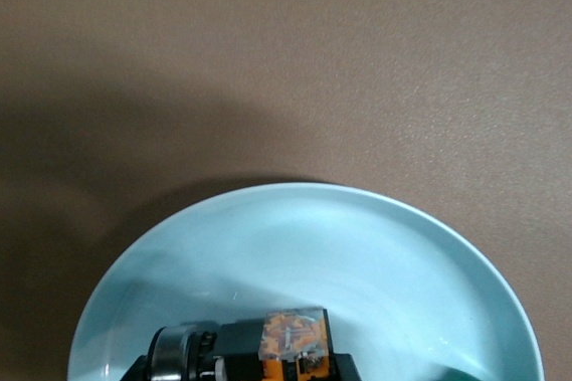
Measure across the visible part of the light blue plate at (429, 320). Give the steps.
Actual size ≈ 15.8 cm
Opposite edges: (96, 288), (524, 312)
Size in the image = √((524 − 96)² + (312 − 288)²) = 429 px
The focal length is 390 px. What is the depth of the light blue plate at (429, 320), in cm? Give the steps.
Depth = focal length × actual size / size in the image = 390 × 15.8 / 429 = 14.4 cm
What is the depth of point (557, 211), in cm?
14.8
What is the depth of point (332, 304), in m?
0.158
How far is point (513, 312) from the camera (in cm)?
14.1
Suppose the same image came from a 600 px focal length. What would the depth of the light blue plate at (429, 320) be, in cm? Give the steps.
Depth = focal length × actual size / size in the image = 600 × 15.8 / 429 = 22.1 cm
